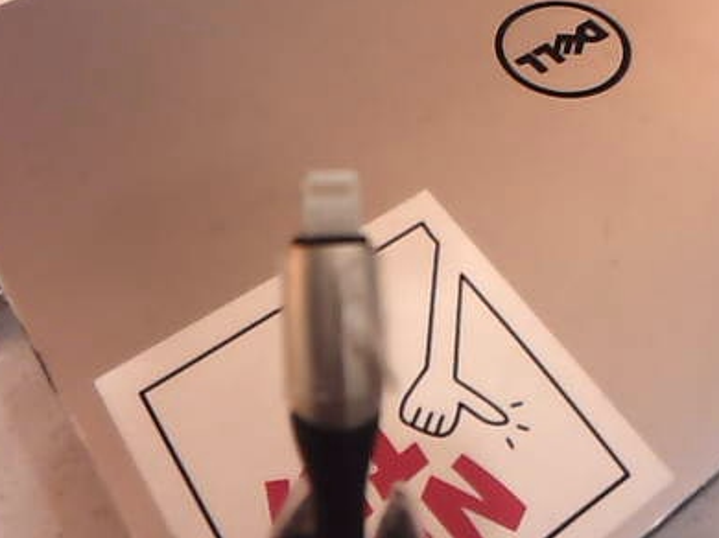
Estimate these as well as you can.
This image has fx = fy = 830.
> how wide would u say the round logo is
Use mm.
40
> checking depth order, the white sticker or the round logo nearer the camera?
white sticker
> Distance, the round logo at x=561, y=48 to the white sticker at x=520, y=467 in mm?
125
